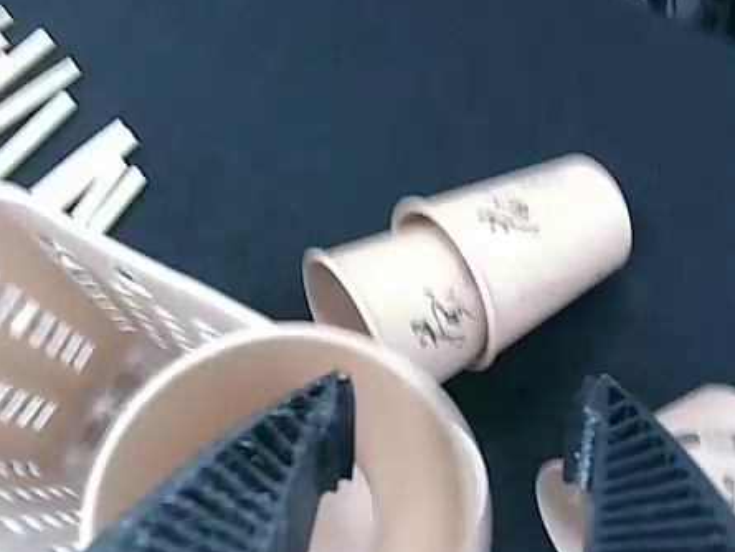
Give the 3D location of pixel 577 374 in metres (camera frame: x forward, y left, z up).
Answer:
(0.336, -0.095, -0.045)

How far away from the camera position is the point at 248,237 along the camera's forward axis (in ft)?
1.111

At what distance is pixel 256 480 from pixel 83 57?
0.994 feet

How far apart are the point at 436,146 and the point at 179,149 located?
120 mm

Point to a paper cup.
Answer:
[435,456]

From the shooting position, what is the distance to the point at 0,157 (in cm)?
33.9

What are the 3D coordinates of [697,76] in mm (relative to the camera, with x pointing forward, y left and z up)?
(378, -169, 102)

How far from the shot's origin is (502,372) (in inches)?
13.14

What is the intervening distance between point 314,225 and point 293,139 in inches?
1.70

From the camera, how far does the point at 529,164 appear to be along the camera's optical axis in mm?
359

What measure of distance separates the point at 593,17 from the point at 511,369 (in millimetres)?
189

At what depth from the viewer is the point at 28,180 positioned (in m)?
0.338

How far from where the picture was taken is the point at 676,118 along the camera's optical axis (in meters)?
0.372

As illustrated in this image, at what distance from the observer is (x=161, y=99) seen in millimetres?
351

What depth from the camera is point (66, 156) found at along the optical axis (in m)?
0.342
